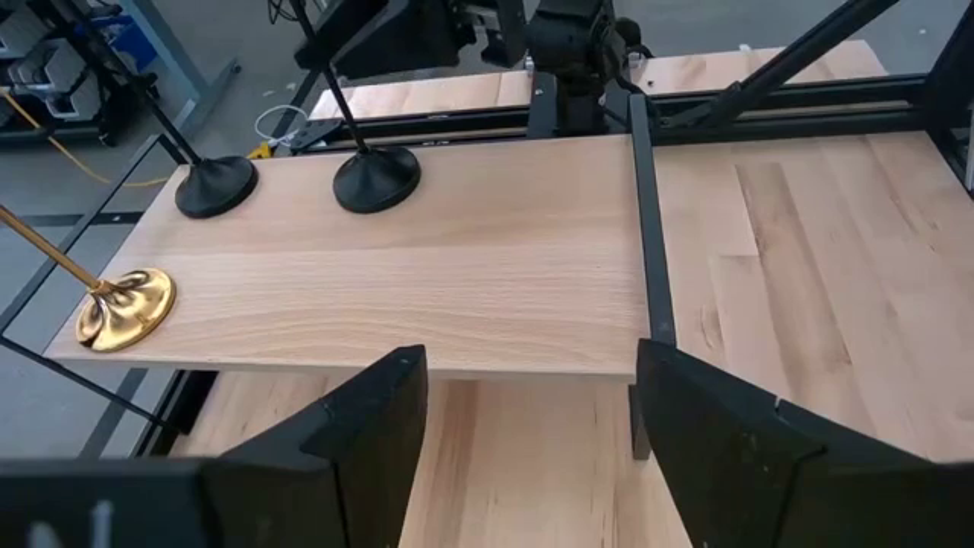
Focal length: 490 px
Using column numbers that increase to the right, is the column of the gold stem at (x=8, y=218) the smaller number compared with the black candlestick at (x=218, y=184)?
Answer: yes
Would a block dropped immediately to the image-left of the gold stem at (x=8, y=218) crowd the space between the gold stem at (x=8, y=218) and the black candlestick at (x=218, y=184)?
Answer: no
